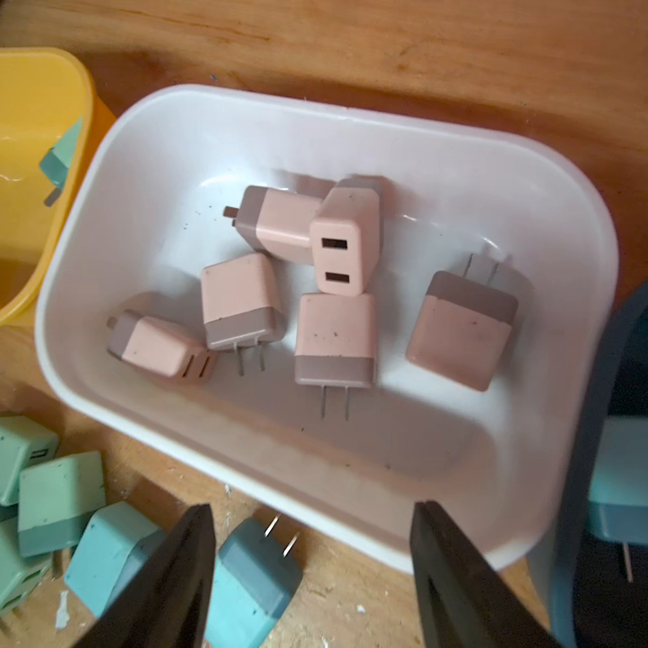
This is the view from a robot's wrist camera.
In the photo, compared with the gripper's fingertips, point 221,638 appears lower.
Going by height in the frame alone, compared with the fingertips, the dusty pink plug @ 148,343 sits higher.
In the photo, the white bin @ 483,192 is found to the right of the gripper.
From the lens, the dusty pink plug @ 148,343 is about 19.2 cm away.
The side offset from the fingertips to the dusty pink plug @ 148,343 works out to 8.8 cm to the left.
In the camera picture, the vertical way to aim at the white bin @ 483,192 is up.
